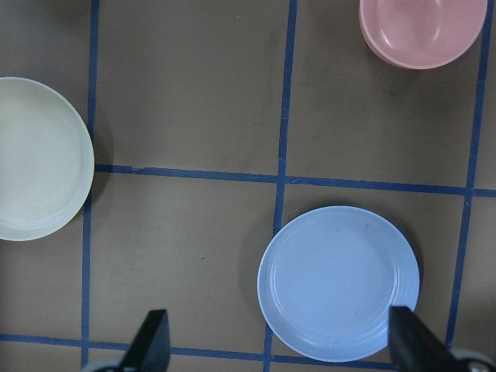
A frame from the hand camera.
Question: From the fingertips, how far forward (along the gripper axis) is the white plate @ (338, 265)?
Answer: 11.8 in

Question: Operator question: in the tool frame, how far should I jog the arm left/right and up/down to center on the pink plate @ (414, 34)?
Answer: right by 7.3 in and up by 8.3 in

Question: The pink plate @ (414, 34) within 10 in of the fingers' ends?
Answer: no

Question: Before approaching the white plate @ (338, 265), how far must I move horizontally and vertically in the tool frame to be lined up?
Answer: right by 4.0 in and down by 3.1 in

